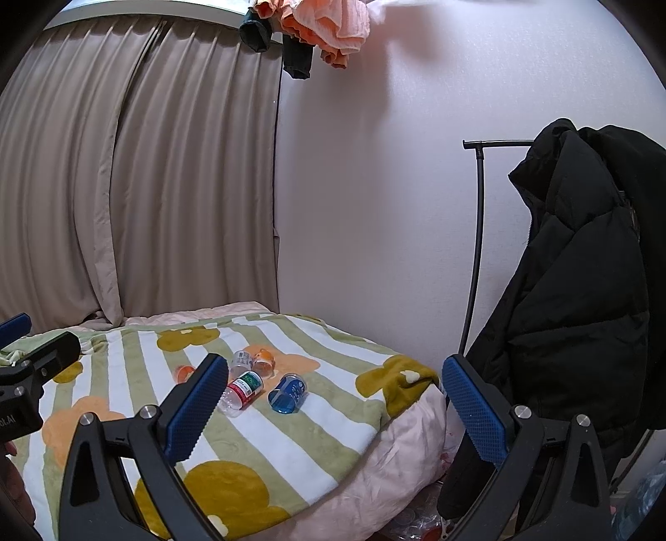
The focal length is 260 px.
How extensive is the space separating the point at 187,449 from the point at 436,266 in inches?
36.95

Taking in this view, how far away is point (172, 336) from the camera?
83.2 cm

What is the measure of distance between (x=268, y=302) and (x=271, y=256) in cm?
31.6

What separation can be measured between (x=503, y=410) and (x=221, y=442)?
544 millimetres

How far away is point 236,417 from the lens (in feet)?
1.681

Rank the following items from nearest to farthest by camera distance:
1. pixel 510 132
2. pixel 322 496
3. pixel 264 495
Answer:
pixel 264 495
pixel 322 496
pixel 510 132

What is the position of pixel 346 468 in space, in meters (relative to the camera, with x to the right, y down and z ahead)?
(0.025, 0.367, 0.405)

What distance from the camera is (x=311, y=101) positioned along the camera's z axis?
1.162m

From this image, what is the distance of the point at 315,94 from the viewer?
1124 mm

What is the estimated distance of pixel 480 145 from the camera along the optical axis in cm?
47.1

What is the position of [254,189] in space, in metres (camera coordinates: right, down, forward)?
(-0.502, -0.585, 1.498)

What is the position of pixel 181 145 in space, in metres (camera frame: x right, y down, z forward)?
(-0.865, -0.776, 1.110)

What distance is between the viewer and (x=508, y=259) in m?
0.687

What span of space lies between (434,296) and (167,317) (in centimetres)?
127.5

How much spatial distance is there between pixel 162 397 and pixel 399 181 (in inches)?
42.81

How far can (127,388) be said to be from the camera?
511 mm

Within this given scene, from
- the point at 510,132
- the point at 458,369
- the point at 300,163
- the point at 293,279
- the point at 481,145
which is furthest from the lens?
the point at 293,279

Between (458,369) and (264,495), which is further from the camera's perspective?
(264,495)

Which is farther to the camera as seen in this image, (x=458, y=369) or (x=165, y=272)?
(x=165, y=272)

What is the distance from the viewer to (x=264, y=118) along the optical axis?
136.0 centimetres

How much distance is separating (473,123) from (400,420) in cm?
94.9

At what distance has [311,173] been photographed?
4.170ft

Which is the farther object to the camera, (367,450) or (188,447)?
(367,450)
